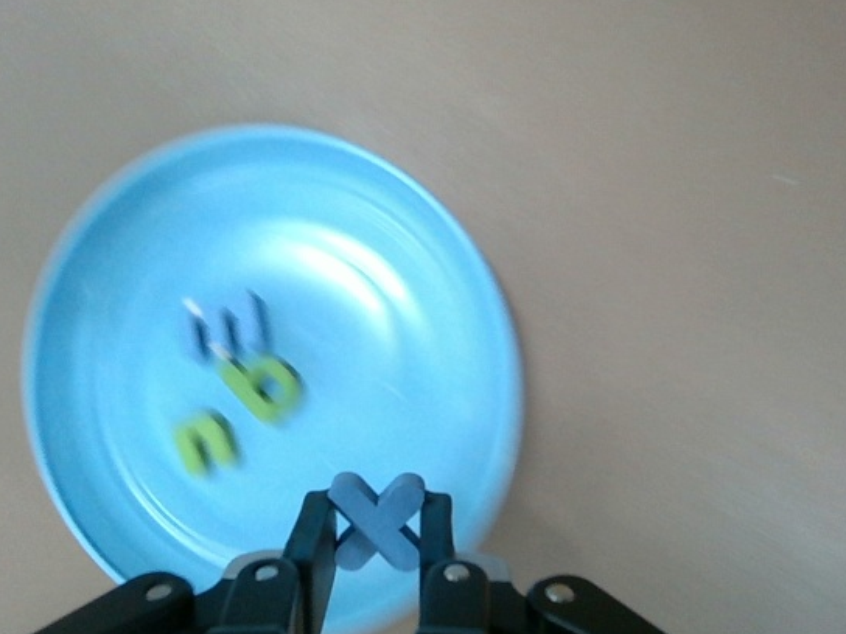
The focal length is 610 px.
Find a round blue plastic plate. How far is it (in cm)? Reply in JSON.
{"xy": [386, 311], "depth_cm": 24.0}
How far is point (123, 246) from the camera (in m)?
0.25
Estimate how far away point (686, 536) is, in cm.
23.0
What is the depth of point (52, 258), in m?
0.27
